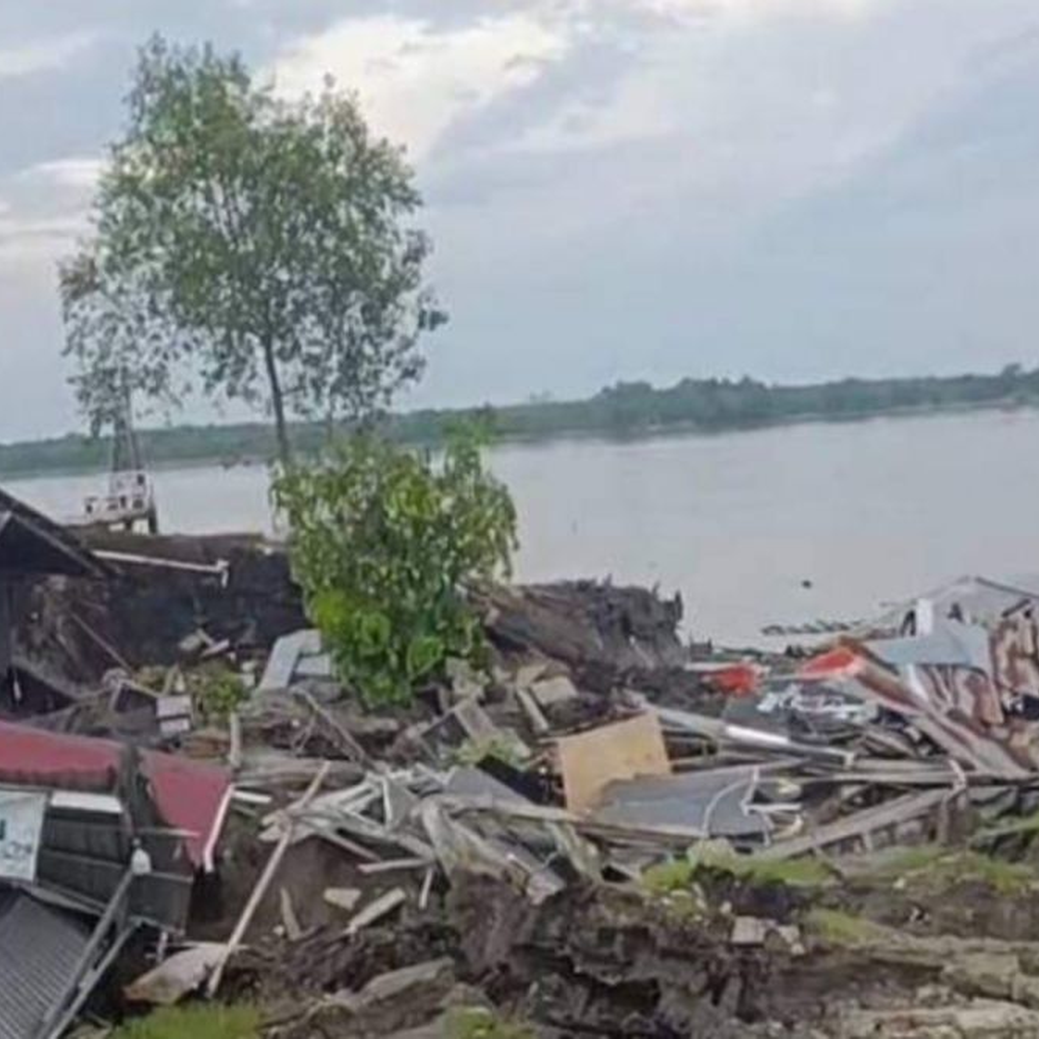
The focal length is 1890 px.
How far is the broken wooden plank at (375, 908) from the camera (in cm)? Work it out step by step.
Edge pixels: (344, 931), (405, 891)
Physical size ≈ 39.8 cm
Apparent size = √((405 − 344)² + (931 − 891)²) = 73 px
Distance from the camera = focal length × physical size ÷ apparent size = 1890 × 39.8 ÷ 73 = 1030.4 cm
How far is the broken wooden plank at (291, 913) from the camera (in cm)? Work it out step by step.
Edge pixels: (279, 887), (297, 939)
Physical size ≈ 29.9 cm
Apparent size = √((297 − 279)² + (939 − 887)²) = 55 px
Distance from the camera = focal length × physical size ÷ apparent size = 1890 × 29.9 ÷ 55 = 1027.5 cm
